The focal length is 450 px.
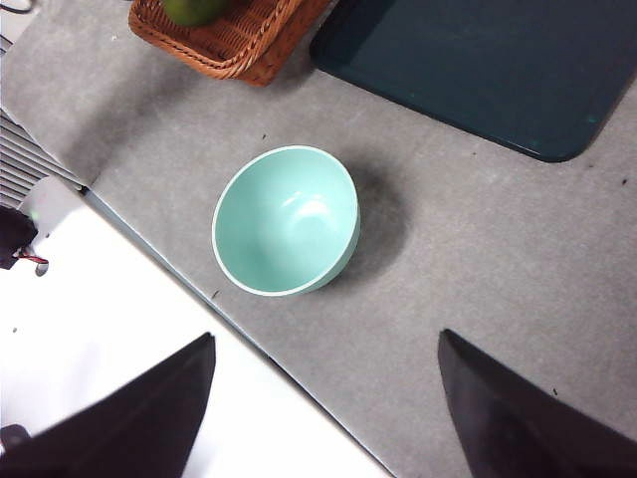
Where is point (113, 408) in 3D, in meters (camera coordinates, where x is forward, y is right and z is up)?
(0.083, -0.039, -0.031)

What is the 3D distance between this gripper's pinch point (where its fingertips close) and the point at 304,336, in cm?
24.4

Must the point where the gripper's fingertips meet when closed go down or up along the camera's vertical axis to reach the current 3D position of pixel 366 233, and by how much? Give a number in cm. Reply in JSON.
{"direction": "up", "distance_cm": 3.3}

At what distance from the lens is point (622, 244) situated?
0.299m

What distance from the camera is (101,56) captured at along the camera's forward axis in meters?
0.578

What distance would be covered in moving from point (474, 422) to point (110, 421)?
0.240 feet

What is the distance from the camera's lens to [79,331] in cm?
44.3

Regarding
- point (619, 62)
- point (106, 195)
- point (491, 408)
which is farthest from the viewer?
point (106, 195)

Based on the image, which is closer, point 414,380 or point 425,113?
point 414,380

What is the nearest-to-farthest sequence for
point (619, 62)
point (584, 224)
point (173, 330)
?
point (584, 224)
point (619, 62)
point (173, 330)

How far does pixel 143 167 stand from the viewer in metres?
0.486

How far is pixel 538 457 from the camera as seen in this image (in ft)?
0.244

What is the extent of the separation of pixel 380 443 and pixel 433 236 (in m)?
0.155

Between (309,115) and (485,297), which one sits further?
(309,115)

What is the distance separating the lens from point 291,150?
13.99 inches

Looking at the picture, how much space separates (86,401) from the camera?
41.4cm

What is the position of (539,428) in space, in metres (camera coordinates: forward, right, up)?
(0.075, 0.035, -0.032)

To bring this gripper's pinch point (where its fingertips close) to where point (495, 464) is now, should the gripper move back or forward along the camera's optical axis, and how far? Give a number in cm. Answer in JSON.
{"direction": "back", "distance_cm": 3.3}

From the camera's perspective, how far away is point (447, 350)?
0.371ft

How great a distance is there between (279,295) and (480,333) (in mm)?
143

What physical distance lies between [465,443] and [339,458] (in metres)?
0.242

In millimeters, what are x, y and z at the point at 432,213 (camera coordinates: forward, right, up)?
(353, 83, 19)

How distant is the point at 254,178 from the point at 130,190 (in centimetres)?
18.9

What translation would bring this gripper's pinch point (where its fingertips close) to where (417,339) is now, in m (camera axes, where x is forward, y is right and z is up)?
(0.204, 0.065, -0.044)

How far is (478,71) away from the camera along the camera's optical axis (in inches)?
14.69

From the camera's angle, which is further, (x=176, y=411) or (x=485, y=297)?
(x=485, y=297)

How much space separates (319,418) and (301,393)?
0.94 inches
